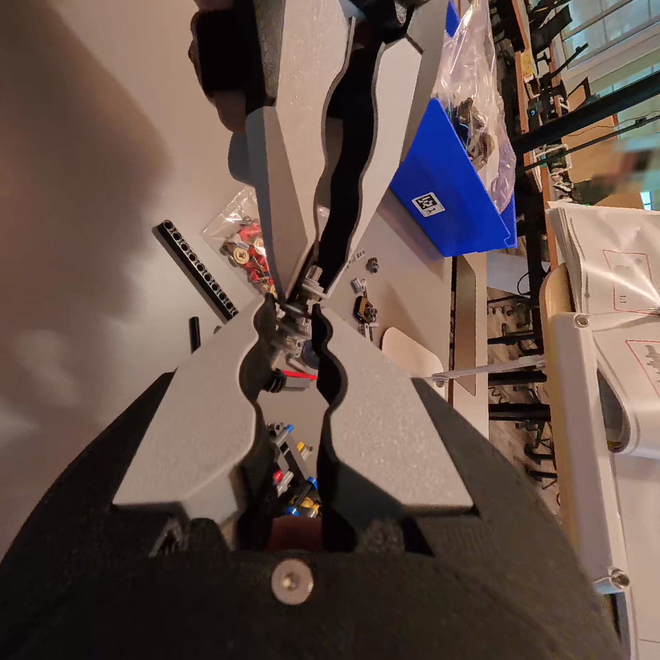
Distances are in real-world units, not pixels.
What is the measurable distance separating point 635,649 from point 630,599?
30mm

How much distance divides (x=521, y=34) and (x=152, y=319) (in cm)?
464.0

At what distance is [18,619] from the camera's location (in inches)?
1.70

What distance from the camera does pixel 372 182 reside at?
0.14 m

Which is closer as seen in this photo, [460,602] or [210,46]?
[460,602]

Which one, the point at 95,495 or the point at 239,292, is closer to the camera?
the point at 95,495

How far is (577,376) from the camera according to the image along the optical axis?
12.15 inches

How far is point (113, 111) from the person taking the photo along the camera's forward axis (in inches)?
8.12

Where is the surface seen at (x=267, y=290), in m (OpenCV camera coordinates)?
(-0.052, -0.030, 0.276)

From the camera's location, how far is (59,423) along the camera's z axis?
15.9 centimetres

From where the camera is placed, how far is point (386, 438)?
0.08 metres

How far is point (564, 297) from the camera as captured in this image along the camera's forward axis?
35.2 centimetres

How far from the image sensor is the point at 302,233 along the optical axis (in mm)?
125

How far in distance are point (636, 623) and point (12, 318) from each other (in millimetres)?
427

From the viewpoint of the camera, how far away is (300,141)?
0.12 meters

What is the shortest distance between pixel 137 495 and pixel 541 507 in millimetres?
73

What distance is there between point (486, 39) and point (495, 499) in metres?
0.56

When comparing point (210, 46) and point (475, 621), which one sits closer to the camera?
point (475, 621)

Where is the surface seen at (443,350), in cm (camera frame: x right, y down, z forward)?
(16.6, 3.3, 55.3)

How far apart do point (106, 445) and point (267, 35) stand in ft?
0.38

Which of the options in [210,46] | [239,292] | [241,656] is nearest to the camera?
[241,656]

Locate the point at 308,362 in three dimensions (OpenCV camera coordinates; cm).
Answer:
(-2.1, 2.8, 29.9)

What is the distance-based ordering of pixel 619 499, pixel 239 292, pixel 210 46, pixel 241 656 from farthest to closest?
pixel 619 499 > pixel 239 292 > pixel 210 46 > pixel 241 656
